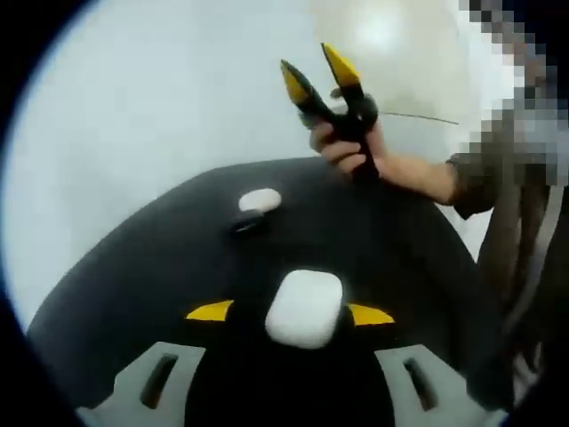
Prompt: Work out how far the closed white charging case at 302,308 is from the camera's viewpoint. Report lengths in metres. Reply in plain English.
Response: The depth of the closed white charging case at 302,308 is 0.095 metres.

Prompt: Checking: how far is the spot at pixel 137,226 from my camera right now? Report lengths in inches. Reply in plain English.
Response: From where the picture was taken, the spot at pixel 137,226 is about 12.2 inches away.

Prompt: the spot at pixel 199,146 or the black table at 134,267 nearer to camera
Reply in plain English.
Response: Depth-wise, of the spot at pixel 199,146 and the black table at 134,267, the nearer is the black table at 134,267.

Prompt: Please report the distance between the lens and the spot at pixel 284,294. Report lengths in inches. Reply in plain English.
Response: The distance from the camera to the spot at pixel 284,294 is 4.1 inches.

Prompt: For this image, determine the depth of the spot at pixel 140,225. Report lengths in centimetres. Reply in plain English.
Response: From the lens, the spot at pixel 140,225 is about 31.3 centimetres away.

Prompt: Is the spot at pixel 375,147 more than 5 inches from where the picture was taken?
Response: yes

